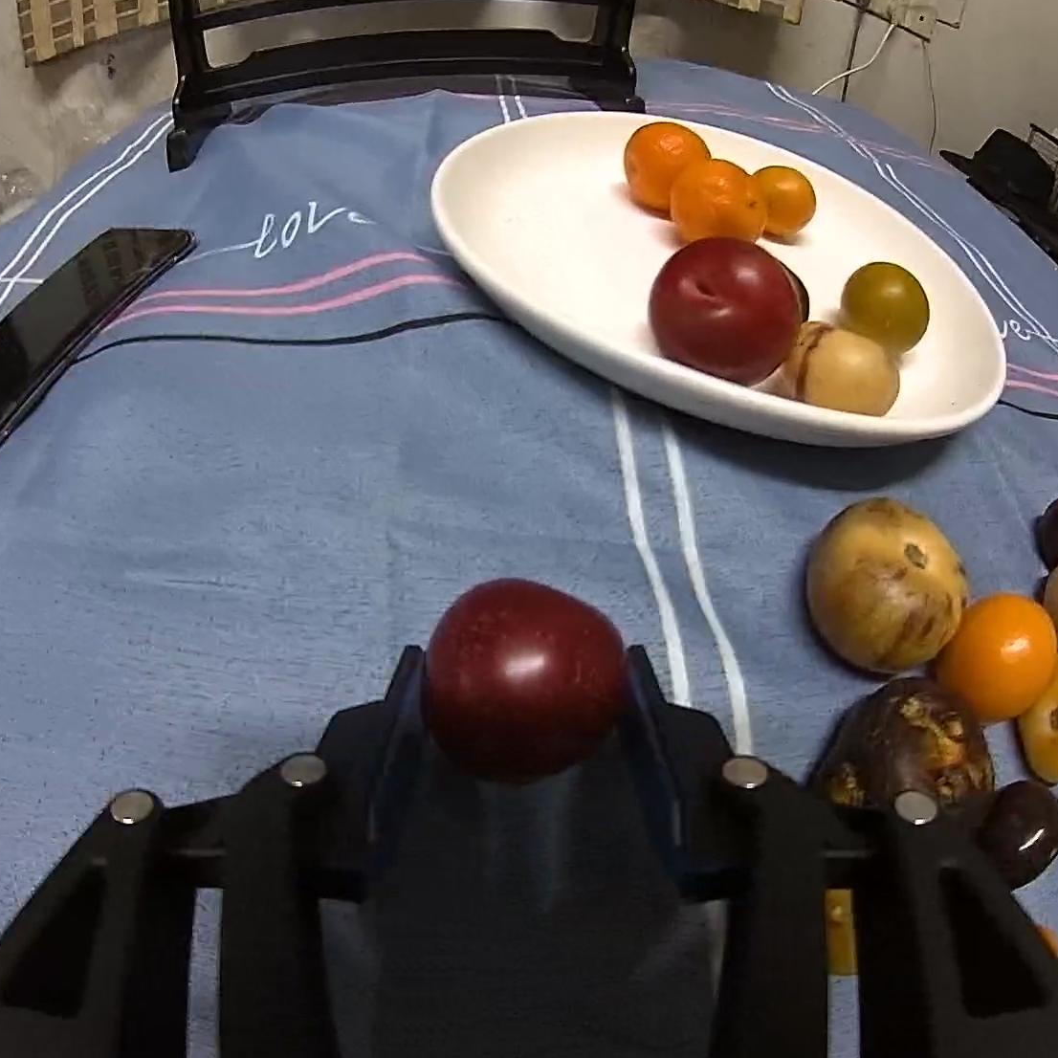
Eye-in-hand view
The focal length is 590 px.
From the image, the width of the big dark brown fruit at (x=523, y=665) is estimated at four centimetres.
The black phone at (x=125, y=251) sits twenty-two centimetres from the camera.
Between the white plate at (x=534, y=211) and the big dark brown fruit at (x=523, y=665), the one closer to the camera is the big dark brown fruit.
